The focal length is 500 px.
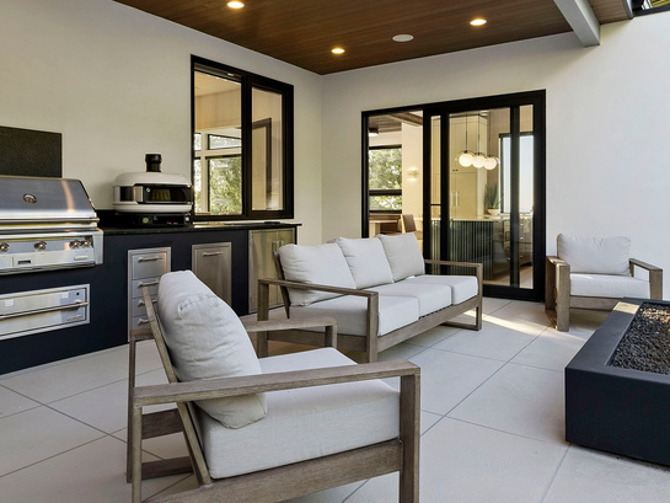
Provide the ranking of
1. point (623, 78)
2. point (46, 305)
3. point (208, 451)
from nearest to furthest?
point (208, 451) < point (46, 305) < point (623, 78)

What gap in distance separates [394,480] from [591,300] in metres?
3.07

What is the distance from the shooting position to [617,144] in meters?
5.11

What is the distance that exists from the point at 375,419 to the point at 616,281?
139 inches

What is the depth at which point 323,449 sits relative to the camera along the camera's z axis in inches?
62.5

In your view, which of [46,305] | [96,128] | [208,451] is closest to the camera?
[208,451]

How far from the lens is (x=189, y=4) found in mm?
4388

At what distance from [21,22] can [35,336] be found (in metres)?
2.43

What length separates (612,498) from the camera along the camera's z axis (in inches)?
77.7

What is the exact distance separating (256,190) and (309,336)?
3.25 metres

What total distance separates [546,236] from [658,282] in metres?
1.37

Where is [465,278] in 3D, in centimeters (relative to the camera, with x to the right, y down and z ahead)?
(111, 22, 443)

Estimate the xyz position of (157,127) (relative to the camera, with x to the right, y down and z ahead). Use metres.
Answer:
(-1.75, -1.23, 4.73)

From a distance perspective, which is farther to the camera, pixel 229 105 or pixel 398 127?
pixel 398 127

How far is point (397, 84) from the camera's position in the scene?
638 centimetres

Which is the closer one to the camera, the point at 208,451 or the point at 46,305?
the point at 208,451

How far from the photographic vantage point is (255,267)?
16.4ft

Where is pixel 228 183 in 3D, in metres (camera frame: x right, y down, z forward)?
(-1.25, -0.79, 5.62)

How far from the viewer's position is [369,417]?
165 cm

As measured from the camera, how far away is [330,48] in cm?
579

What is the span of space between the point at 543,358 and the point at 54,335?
3391 millimetres

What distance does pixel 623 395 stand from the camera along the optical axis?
2235 mm

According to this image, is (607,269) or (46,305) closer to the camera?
(46,305)
